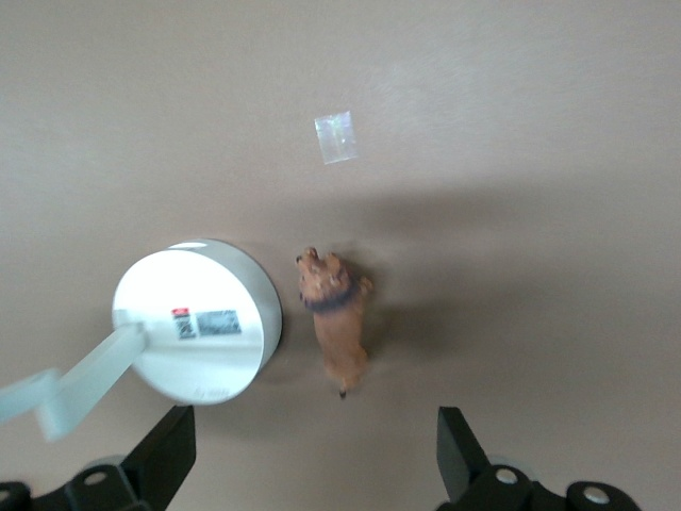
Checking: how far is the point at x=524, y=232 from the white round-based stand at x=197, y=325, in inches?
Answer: 9.2 in
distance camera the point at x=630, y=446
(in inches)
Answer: 11.2 in
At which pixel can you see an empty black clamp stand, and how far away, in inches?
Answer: This image doesn't seem to have an empty black clamp stand in it.
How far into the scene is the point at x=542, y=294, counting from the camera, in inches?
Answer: 10.6 in
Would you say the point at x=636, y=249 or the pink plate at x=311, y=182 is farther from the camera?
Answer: This photo doesn't show any pink plate.
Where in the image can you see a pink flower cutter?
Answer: I'd need a view that shows the pink flower cutter, and this one doesn't.
